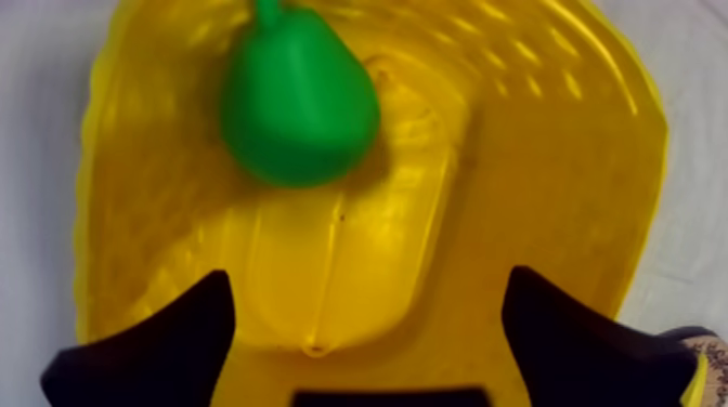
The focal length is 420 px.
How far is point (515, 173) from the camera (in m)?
0.193
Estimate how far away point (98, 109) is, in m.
0.100
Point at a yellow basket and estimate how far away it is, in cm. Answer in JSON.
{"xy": [506, 179], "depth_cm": 19.8}
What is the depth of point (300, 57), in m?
0.145
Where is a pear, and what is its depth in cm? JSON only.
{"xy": [299, 107], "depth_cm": 15.0}
